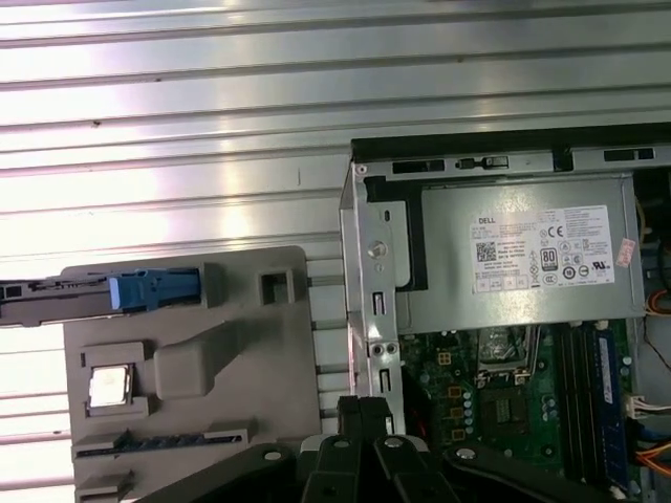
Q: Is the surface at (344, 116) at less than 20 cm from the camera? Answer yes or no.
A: no
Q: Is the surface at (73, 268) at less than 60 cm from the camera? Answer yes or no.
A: yes
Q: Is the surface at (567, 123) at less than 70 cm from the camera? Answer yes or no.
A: yes
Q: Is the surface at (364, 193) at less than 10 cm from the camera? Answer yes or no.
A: no
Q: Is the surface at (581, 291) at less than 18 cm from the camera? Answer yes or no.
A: no
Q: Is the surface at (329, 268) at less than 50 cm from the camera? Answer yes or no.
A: yes
